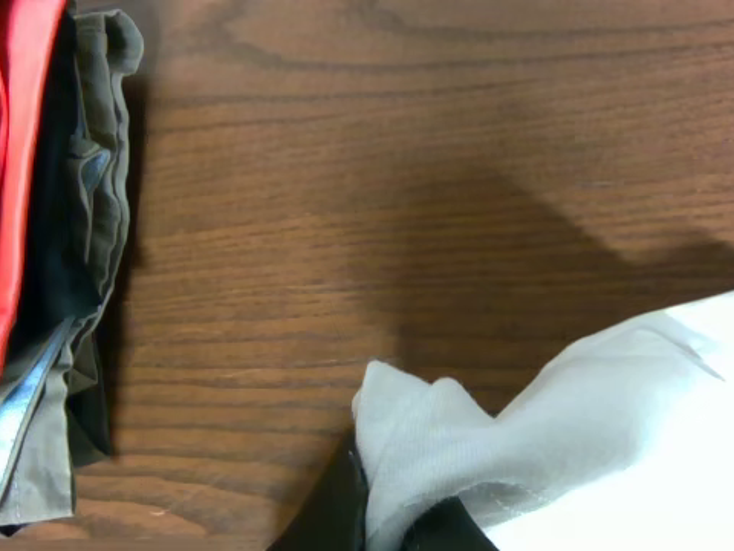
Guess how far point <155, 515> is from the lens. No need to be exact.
about 23 centimetres
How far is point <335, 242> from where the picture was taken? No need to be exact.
about 24 centimetres
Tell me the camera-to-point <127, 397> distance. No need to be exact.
about 24 centimetres
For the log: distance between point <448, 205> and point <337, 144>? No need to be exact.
about 6 centimetres
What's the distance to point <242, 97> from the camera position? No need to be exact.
about 26 centimetres
